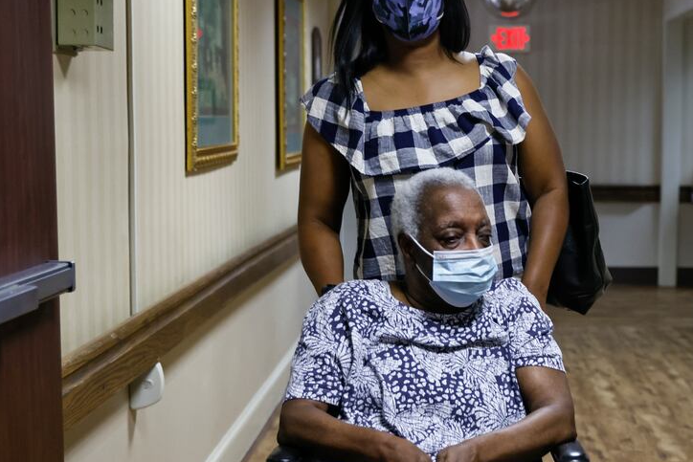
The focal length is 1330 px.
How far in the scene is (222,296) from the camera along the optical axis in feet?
14.8

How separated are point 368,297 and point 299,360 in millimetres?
161

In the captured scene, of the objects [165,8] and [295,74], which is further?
[295,74]

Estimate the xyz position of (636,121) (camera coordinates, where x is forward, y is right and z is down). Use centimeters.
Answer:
(1124, 247, -95)

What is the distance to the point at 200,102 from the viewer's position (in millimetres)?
4319

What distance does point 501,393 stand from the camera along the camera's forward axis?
2.30m

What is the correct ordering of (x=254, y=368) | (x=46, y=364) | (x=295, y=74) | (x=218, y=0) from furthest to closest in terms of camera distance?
(x=295, y=74)
(x=254, y=368)
(x=218, y=0)
(x=46, y=364)

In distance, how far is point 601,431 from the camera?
556 centimetres

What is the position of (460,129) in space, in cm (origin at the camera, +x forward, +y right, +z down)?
(257, 22, -20)

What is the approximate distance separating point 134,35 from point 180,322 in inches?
31.5

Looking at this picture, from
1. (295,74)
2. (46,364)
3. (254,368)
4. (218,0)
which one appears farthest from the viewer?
(295,74)

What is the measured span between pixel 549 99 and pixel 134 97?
8.19 metres

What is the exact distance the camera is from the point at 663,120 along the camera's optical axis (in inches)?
434

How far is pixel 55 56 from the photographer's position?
2.84 meters

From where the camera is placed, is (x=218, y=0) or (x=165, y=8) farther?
(x=218, y=0)

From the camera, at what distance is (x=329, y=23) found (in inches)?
336

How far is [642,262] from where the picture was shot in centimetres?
1138

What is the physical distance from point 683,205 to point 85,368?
9.04 metres

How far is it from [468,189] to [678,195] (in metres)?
9.28

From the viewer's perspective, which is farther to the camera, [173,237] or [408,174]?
[173,237]

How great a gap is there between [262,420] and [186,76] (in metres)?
2.07

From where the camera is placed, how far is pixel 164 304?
12.0 feet

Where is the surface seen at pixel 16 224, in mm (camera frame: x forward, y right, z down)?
(1821, -432, -7)
